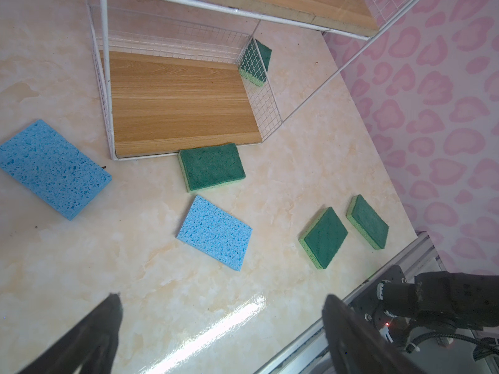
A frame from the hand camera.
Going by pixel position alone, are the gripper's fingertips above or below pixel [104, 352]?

Above

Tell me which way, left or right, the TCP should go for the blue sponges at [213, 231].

Left

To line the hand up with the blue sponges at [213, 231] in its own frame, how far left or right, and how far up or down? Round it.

1 centimeter left, 13 centimeters down

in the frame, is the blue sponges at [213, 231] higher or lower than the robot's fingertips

Higher

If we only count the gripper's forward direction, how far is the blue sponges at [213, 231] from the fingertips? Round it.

22 centimeters

